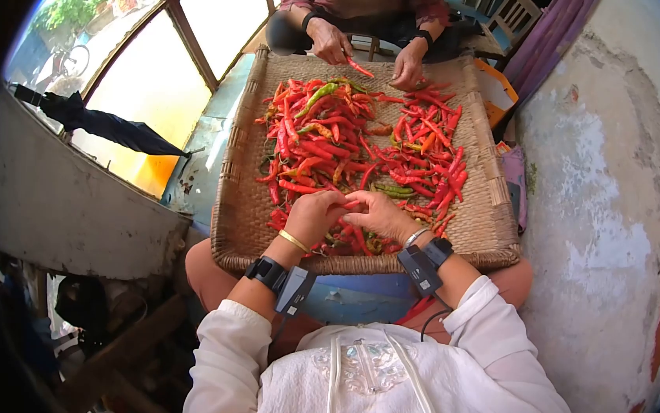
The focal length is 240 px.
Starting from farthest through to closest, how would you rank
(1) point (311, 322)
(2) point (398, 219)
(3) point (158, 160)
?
(3) point (158, 160) → (1) point (311, 322) → (2) point (398, 219)

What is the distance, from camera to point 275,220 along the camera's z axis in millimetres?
476

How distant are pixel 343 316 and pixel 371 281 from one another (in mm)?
153

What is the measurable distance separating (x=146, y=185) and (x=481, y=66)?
1.412 metres

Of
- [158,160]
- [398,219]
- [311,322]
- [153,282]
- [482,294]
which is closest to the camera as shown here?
[482,294]

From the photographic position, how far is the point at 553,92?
48.6 cm

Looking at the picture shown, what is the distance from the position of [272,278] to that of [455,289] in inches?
9.97

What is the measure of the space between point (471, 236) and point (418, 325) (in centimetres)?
21.5

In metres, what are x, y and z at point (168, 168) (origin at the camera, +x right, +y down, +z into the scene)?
(-0.697, -0.153, 0.860)

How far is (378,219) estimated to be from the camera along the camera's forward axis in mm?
359

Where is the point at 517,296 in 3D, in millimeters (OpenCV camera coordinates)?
(357, 180, 338)

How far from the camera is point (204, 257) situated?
361 millimetres

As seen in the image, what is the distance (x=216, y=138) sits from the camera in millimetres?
970

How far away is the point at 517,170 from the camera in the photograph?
646 mm

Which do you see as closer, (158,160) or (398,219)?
(398,219)

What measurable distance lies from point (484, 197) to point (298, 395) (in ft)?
1.621

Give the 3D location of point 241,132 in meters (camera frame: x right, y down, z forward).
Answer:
(-0.192, -0.155, 0.476)

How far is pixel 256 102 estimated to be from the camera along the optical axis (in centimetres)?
53.8

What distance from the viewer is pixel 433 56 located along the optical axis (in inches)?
24.02

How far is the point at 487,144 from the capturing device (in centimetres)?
45.3

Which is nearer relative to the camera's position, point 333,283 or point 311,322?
point 311,322

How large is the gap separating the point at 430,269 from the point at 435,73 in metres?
0.590
